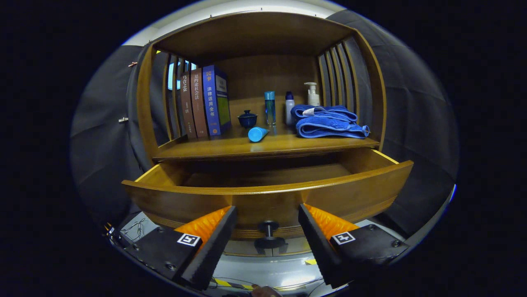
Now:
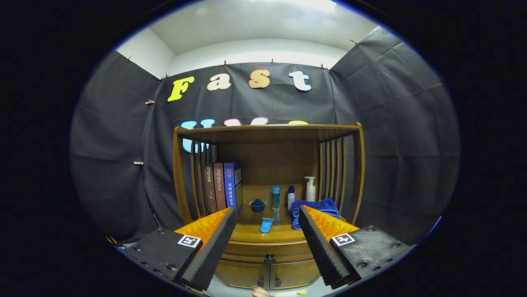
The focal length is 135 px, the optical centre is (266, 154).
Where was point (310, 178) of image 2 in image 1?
[311, 84]
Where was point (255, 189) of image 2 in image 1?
[245, 103]
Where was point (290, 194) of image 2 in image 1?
[288, 102]
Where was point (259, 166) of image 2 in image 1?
[248, 78]
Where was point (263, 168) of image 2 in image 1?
[252, 79]
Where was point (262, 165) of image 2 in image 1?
[252, 76]
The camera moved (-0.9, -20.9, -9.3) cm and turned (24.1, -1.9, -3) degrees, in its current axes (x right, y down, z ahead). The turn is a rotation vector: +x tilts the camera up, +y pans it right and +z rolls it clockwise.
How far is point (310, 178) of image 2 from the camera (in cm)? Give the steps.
Same point in image 1: (311, 84)
Lens distortion: too large to triangulate
Depth by eye ≈ 57.2 cm
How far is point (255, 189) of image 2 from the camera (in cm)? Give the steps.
Same point in image 1: (245, 103)
Lens distortion: too large to triangulate
Depth by eye ≈ 66.6 cm
